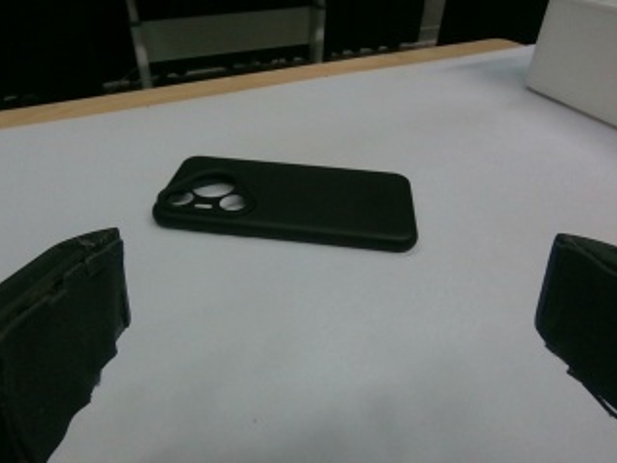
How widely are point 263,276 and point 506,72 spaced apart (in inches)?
17.40

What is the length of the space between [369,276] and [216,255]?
8.8cm

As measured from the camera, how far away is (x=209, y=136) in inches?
13.96

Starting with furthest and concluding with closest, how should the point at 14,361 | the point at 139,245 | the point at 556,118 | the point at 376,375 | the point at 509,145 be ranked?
1. the point at 556,118
2. the point at 509,145
3. the point at 139,245
4. the point at 376,375
5. the point at 14,361

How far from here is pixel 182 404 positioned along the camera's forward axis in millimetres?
172

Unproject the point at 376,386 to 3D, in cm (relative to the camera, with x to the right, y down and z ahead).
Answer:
(3.0, 6.8, 18.3)

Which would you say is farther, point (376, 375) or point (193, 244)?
point (193, 244)

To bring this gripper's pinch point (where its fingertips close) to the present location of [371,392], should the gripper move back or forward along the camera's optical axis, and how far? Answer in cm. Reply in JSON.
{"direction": "forward", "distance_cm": 6.7}

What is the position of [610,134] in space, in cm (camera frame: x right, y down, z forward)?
(27.6, -8.9, 39.1)

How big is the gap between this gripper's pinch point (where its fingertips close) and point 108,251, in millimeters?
56

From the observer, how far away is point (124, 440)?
0.520 feet

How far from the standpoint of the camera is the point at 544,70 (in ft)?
1.449

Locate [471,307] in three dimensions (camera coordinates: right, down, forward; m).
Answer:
(0.085, 0.040, 0.221)

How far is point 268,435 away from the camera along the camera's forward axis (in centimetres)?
16.4

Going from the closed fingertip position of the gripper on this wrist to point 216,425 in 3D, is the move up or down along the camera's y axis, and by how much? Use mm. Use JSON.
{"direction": "down", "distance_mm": 70}

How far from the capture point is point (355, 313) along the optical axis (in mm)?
214

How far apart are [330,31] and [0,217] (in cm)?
228.6

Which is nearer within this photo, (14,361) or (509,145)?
(14,361)

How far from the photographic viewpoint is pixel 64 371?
6.8cm

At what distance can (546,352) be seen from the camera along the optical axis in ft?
0.663

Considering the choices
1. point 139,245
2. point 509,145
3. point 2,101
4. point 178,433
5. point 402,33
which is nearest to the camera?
point 178,433

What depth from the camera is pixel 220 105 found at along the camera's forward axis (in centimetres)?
40.5

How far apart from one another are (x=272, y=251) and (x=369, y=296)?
6.2cm

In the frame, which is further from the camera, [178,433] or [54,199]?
[54,199]

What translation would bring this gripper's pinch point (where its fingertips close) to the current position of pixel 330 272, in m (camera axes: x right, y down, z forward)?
(0.007, 0.016, 0.122)

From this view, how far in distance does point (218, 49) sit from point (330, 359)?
5.611 feet

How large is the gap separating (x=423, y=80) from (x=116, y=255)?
0.466m
